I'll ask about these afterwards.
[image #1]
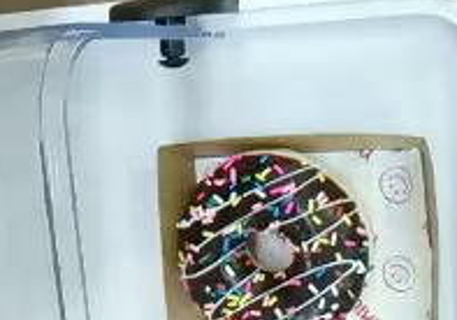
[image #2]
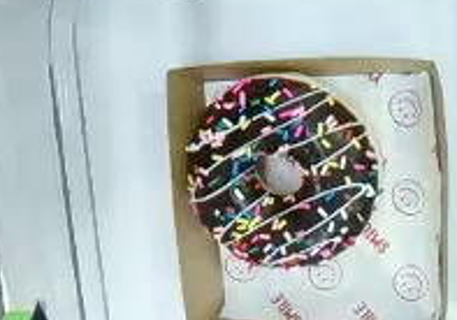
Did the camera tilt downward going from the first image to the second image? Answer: yes
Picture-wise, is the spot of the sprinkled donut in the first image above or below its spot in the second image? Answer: below
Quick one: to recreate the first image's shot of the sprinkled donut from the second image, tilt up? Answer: yes
